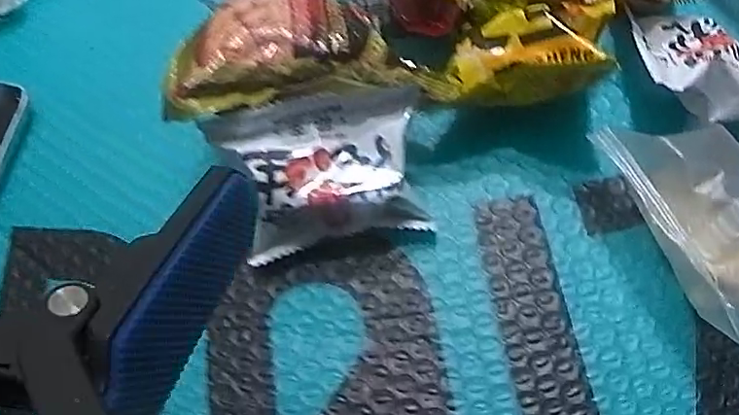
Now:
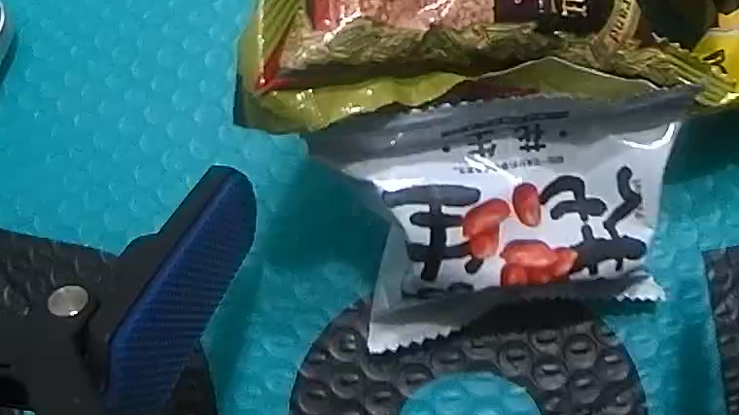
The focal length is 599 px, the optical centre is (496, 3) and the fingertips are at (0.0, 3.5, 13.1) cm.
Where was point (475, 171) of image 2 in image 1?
[291, 142]
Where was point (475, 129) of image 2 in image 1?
[291, 120]
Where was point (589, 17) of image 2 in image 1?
[350, 52]
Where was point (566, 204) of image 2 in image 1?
[346, 160]
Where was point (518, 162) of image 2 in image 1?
[317, 137]
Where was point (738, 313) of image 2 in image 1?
[500, 244]
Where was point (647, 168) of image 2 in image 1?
[392, 136]
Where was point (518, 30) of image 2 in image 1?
[307, 62]
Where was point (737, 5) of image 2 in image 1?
[468, 37]
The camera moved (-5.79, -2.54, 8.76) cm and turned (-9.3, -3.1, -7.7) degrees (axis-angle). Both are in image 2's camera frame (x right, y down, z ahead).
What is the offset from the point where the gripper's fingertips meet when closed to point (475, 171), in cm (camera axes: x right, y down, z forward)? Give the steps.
Match in image 1: (291, 142)
Lens distortion: large, but it has little effect on this depth
Without the rotation = (291, 142) rotated by (9.3, 3.1, 7.7) degrees = (321, 16)
Parallax in y = 16 - 171 = -155 px
Pixels from centre = 16 - 3 = 13 px
Depth = (focal length × move down - pixels from centre × move ahead) / parallax = (599 × (-2.54) - 13 × 8.76) / (-155) = (-1521.46 - 113.88) / (-155) = -1635.34 / (-155) = 10.6 cm
Right of the camera = (x - centre x) × depth / focal length = (475 - 496) × 10.6 / 599 = -0.4 cm
Down from the camera = (y - centre y) × depth / focal length = (171 - 3) × 10.6 / 599 = 3.0 cm
From the fingertips = (right, down, depth) - fingertips = (-0.4, 3.0, 10.6) - (0.0, 3.5, 13.1) = (-0.4, -0.5, -2.5) cm
Is that point where the fingertips would close? maybe
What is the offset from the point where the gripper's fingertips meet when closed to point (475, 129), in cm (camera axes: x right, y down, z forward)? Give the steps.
Match in image 1: (291, 120)
Lens distortion: too large to triangulate
Depth ≈ 11.1 cm
Right of the camera = (x - centre x) × depth / focal length = (475 - 496) × 11.1 / 599 = -0.4 cm
Down from the camera = (y - centre y) × depth / focal length = (129 - 3) × 11.1 / 599 = 2.3 cm
From the fingertips = (right, down, depth) - fingertips = (-0.4, 2.3, 11.1) - (0.0, 3.5, 13.1) = (-0.4, -1.2, -2.0) cm
Is that point where the fingertips would close? maybe
